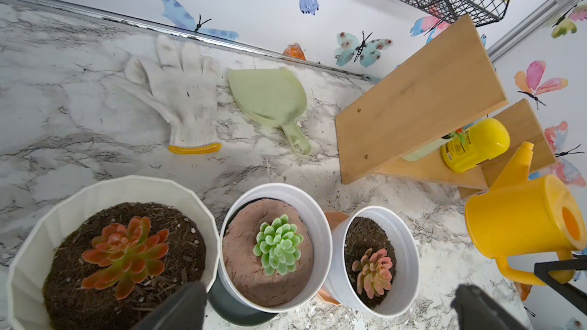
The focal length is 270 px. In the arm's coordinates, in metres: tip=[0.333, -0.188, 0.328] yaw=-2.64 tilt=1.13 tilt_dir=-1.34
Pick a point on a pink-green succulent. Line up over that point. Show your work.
Pink-green succulent: at (374, 276)
Where the gripper would land: (200, 326)
Gap right in the image ≈ 0.191 m
Gap up in the image ≈ 0.053 m
Image right, in the arm's axes = (cos(yaw), sin(yaw)) = (cos(-2.64), sin(-2.64)) = (-0.877, -0.481)
Image up, in the arm's axes = (-sin(yaw), cos(yaw)) = (0.481, -0.877)
Move = gap right · image right + gap up · image up = 0.191 · (-0.877, -0.481) + 0.053 · (0.481, -0.877) = (-0.142, -0.138) m
New position = tip + move = (0.333, -0.188) + (-0.142, -0.138) = (0.191, -0.326) m
Length of the move = √((-0.142)² + (-0.138)²) = 0.198 m
Lined up to begin with (within 0.02 m)? 0.198 ≥ 0.02, so no
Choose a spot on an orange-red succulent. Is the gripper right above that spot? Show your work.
Orange-red succulent: at (130, 253)
Where the gripper would land: (200, 326)
Gap right in the image ≈ -0.086 m
Gap up in the image ≈ 0.047 m
Image right, in the arm's axes = (cos(yaw), sin(yaw)) = (cos(-2.64), sin(-2.64)) = (-0.877, -0.481)
Image up, in the arm's axes = (-sin(yaw), cos(yaw)) = (0.481, -0.877)
Move = gap right · image right + gap up · image up = -0.086 · (-0.877, -0.481) + 0.047 · (0.481, -0.877) = (0.098, 0.000) m
New position = tip + move = (0.333, -0.188) + (0.098, 0.000) = (0.431, -0.188) m
Length of the move = √(0.098² + 0.000²) = 0.098 m
Lined up (within 0.02 m)? 0.098 ≥ 0.02, so no
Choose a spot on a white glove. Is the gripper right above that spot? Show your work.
White glove: at (174, 86)
Where the gripper would land: (200, 326)
Gap right in the image ≈ -0.117 m
Gap up in the image ≈ 0.302 m
Image right, in the arm's axes = (cos(yaw), sin(yaw)) = (cos(-2.64), sin(-2.64)) = (-0.877, -0.481)
Image up, in the arm's axes = (-sin(yaw), cos(yaw)) = (0.481, -0.877)
Move = gap right · image right + gap up · image up = -0.117 · (-0.877, -0.481) + 0.302 · (0.481, -0.877) = (0.248, -0.209) m
New position = tip + move = (0.333, -0.188) + (0.248, -0.209) = (0.581, -0.397) m
Length of the move = √(0.248² + (-0.209)²) = 0.324 m
Lined up (within 0.02 m)? 0.324 ≥ 0.02, so no
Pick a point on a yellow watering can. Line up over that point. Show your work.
Yellow watering can: at (522, 219)
Where the gripper would land: (200, 326)
Gap right in the image ≈ 0.313 m
Gap up in the image ≈ 0.102 m
Image right, in the arm's axes = (cos(yaw), sin(yaw)) = (cos(-2.64), sin(-2.64)) = (-0.877, -0.481)
Image up, in the arm's axes = (-sin(yaw), cos(yaw)) = (0.481, -0.877)
Move = gap right · image right + gap up · image up = 0.313 · (-0.877, -0.481) + 0.102 · (0.481, -0.877) = (-0.225, -0.240) m
New position = tip + move = (0.333, -0.188) + (-0.225, -0.240) = (0.108, -0.428) m
Length of the move = √((-0.225)² + (-0.240)²) = 0.329 m
Lined up to begin with (within 0.02 m)? 0.329 ≥ 0.02, so no
